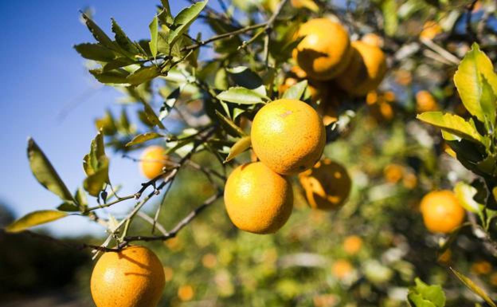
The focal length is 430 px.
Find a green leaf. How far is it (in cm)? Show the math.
Pixel: (452, 124)
Edge pixels: (418, 114), (482, 137)
Size in pixels = √((482 − 418)² + (137 − 114)²) = 68 px
Physical size ≈ 6.6 cm
Depth = focal length × physical size / size in pixels = 430 × 6.6 / 68 = 41.7 cm
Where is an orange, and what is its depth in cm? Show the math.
Pixel: (288, 136)
Edge pixels: (264, 106), (312, 166)
Size in pixels = √((312 − 264)² + (166 − 106)²) = 77 px
Physical size ≈ 7.6 cm
Depth = focal length × physical size / size in pixels = 430 × 7.6 / 77 = 42.4 cm
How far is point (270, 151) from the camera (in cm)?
43.1
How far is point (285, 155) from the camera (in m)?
0.424
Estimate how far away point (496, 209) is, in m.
0.499
